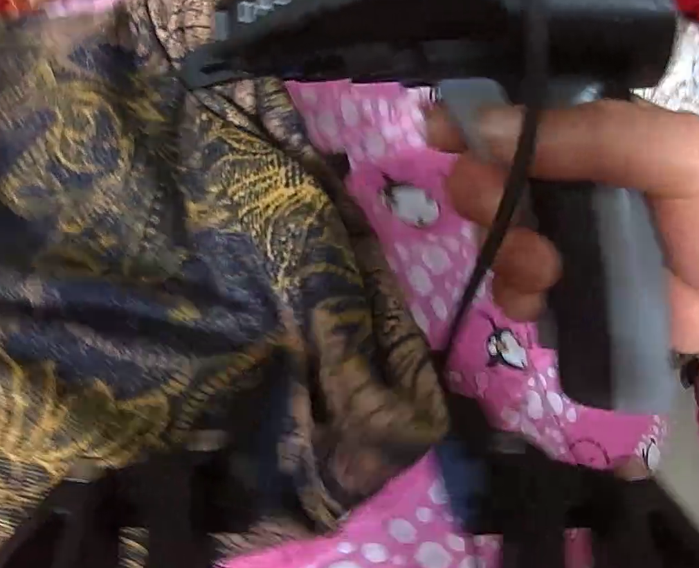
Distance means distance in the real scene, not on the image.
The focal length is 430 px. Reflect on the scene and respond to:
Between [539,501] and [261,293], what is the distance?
0.445ft

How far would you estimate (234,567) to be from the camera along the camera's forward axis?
148 mm

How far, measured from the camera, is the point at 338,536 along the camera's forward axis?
17.4 centimetres

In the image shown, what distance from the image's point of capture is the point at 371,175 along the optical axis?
30.3 centimetres

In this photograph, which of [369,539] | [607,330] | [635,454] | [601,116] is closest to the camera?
[601,116]

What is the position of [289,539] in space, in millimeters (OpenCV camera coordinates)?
(-26, 110, 158)

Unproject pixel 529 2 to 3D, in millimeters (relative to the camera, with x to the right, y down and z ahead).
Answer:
(32, -49, 58)

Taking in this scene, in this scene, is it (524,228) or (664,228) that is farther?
(524,228)

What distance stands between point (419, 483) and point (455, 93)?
184 mm

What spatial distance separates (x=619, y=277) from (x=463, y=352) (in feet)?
0.610

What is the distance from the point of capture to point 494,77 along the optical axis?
90mm

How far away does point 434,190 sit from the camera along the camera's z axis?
1.029 ft

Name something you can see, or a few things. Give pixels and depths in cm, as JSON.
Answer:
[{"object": "pink penguin-print bedspread", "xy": [412, 561], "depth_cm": 17.7}]

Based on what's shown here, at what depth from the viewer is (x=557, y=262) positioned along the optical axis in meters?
0.099

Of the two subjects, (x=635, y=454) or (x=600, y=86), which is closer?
(x=600, y=86)

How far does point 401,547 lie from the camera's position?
0.179 m

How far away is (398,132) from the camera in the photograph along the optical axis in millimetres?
325
